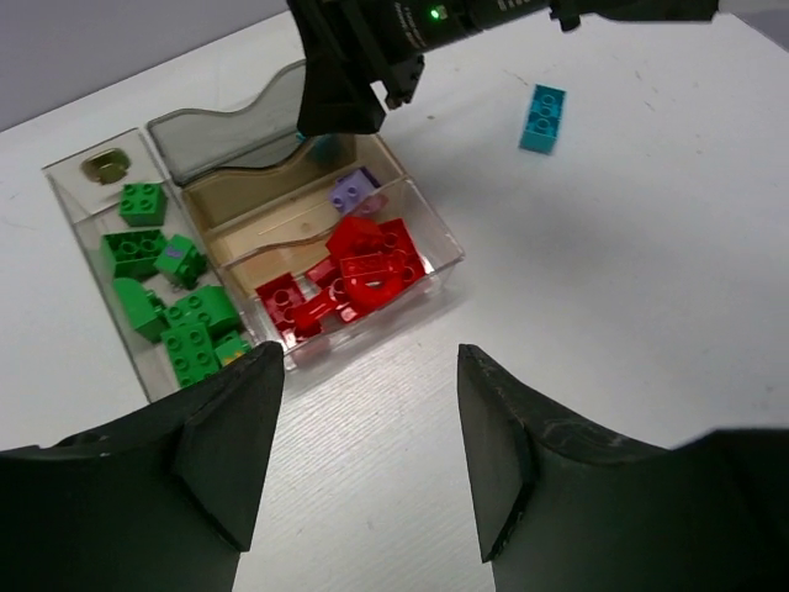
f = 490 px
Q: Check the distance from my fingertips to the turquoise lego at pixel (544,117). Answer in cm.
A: Around 39.5 centimetres
